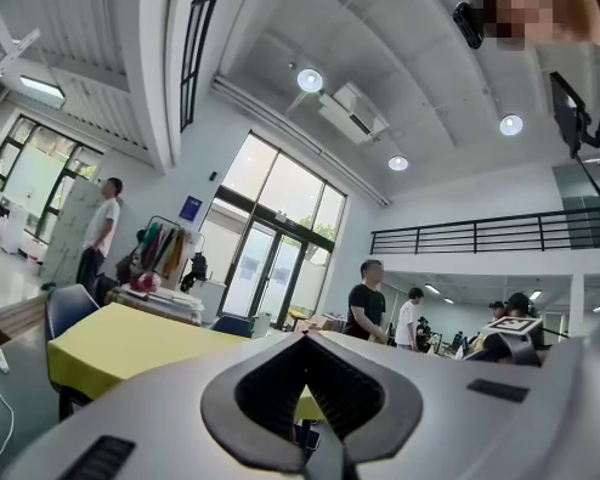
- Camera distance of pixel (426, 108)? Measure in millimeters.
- 3520 mm
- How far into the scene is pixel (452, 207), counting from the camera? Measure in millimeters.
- 3989 mm
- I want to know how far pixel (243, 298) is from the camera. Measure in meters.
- 3.979 m
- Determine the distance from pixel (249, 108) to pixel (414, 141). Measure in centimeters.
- 463.7 cm
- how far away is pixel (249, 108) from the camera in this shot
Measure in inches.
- 148.3 in
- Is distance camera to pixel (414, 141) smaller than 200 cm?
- no
